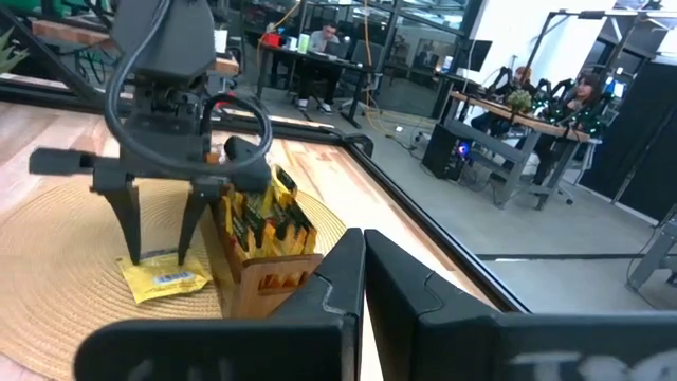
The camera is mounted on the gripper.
[INFO] the surface at (417, 118) z-depth: 17.9 feet
[INFO] the surface at (461, 258) depth: 1.5 feet
[INFO] the surface at (589, 134) camera distance: 10.6 feet
[INFO] the surface at (251, 65) depth: 13.7 feet
[INFO] depth to the surface at (447, 145): 11.4 feet
[INFO] sensor-to-surface at (319, 75) distance: 14.9 feet
[INFO] range to the surface at (218, 206): 1.1 feet
